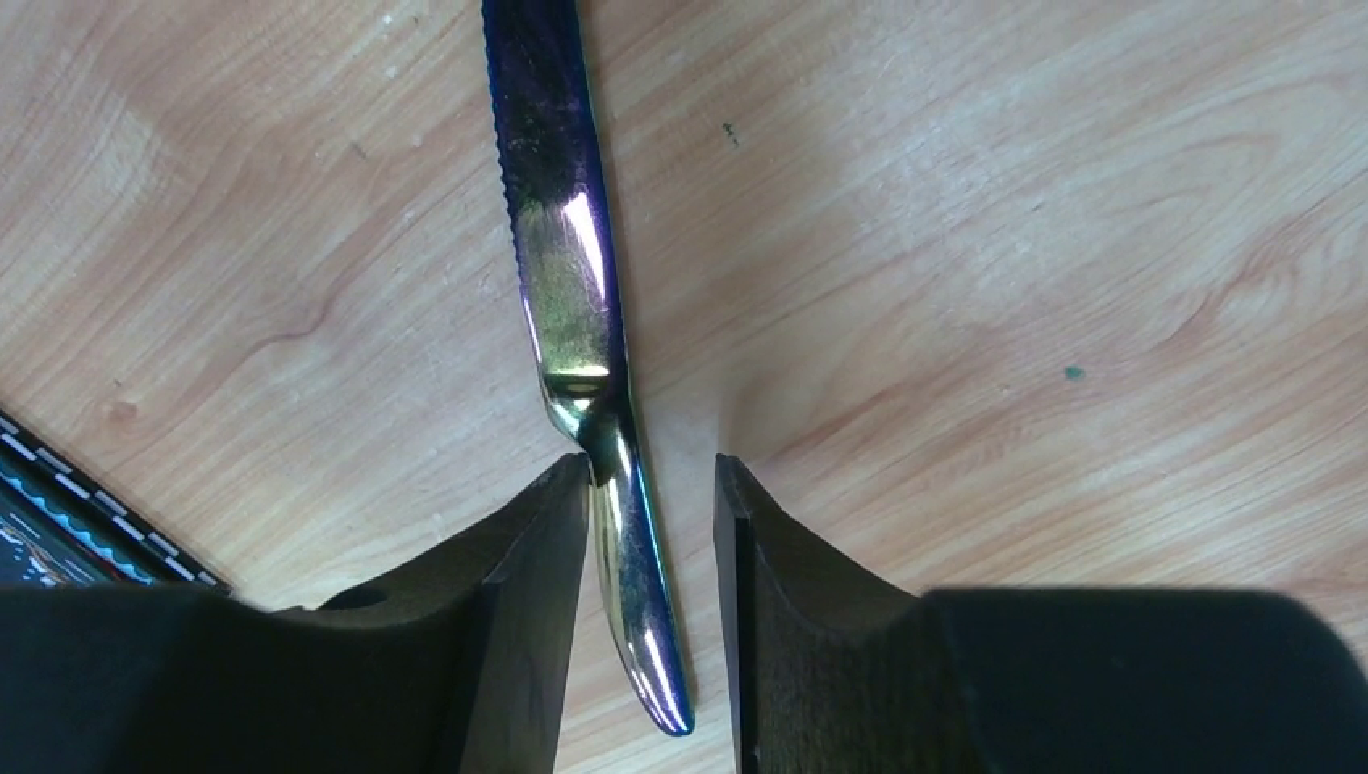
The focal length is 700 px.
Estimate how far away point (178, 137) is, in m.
0.13
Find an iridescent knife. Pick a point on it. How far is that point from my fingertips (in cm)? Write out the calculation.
Where the fingertips would meet: pixel (649, 474), depth ≈ 14.9 cm
Iridescent knife: pixel (539, 84), depth ≈ 11.8 cm
Forward = object depth − fingertip depth = 11.8 − 14.9 = -3.1 cm
Right of the fingertips ≈ -1.8 cm
Down from the fingertips ≈ -7.1 cm
Total distance = √(forward² + right² + down²) = √((-3.1)² + (-1.8)² + (-7.1)²) = 8.0 cm
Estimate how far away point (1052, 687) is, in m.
0.03
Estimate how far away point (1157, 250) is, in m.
0.12
